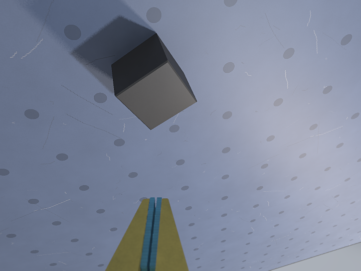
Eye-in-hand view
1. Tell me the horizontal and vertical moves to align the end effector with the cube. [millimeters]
left by 6, up by 36
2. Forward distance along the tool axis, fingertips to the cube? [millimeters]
66
